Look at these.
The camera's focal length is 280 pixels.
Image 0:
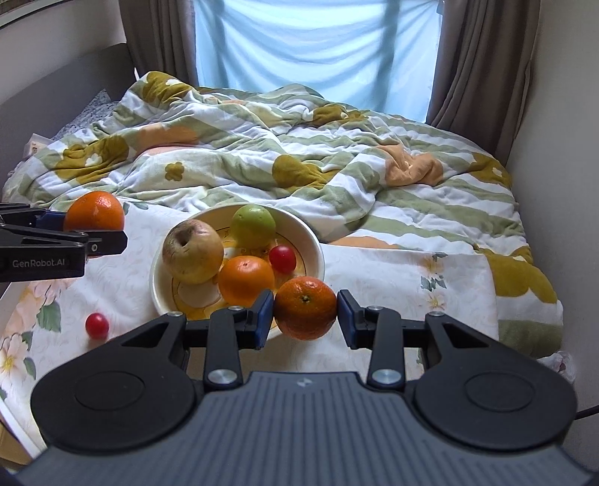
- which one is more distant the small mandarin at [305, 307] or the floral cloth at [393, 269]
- The floral cloth is deeper.
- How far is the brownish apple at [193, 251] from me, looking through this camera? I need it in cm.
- It's 26.6 cm away.
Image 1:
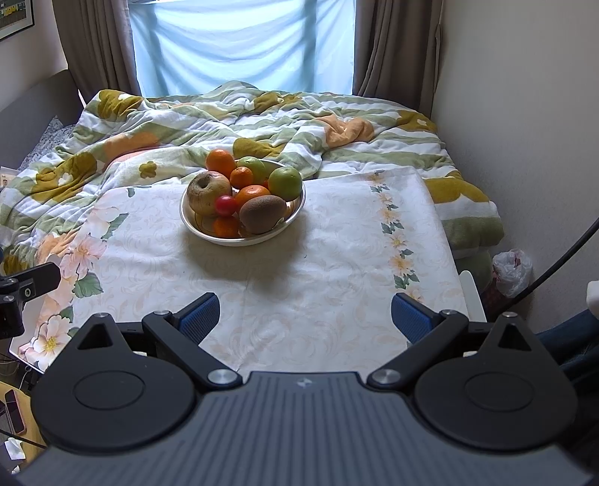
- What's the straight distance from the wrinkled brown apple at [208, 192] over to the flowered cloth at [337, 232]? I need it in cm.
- Roughly 19.5 cm in a straight line.
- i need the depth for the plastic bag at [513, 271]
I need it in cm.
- Looks like 64.9 cm.
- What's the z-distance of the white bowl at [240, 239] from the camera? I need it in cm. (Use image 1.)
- Close to 35.2 cm.
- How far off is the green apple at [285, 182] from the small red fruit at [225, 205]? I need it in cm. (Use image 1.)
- Estimated: 9.1 cm.
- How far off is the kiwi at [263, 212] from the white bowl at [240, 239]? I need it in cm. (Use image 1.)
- 4.5 cm
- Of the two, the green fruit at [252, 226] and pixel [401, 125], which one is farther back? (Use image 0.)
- I'd go with pixel [401, 125].
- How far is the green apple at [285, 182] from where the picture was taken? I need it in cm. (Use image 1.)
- The camera is 39.6 cm from the green apple at [285, 182].
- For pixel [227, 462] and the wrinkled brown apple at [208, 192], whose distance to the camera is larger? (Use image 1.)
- The wrinkled brown apple at [208, 192] is more distant.
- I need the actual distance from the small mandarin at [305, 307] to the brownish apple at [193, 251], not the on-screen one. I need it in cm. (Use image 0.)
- Estimated: 18.0 cm.
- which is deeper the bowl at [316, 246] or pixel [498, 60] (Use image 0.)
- Pixel [498, 60], by depth.
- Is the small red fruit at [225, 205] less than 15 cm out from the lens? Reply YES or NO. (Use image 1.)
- NO
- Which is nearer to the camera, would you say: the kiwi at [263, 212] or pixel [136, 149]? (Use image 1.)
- It looks like the kiwi at [263, 212] is nearer.
